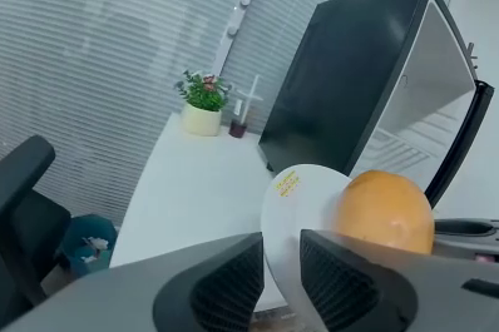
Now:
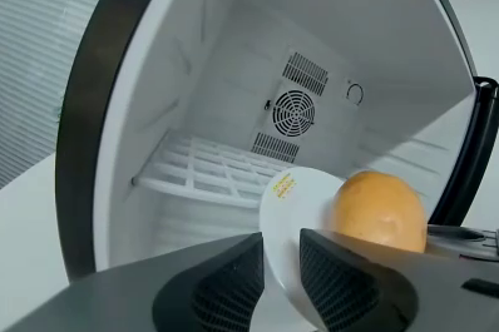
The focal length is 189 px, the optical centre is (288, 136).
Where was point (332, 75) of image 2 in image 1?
hidden
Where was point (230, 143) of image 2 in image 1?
hidden
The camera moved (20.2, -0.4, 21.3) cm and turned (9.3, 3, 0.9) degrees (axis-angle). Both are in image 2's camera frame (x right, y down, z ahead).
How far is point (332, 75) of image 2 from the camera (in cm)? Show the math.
Same point in image 1: hidden, so can't triangulate
Depth ≈ 34.0 cm
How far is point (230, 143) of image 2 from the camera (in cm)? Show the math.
Same point in image 1: hidden, so can't triangulate
Depth ≈ 29.1 cm
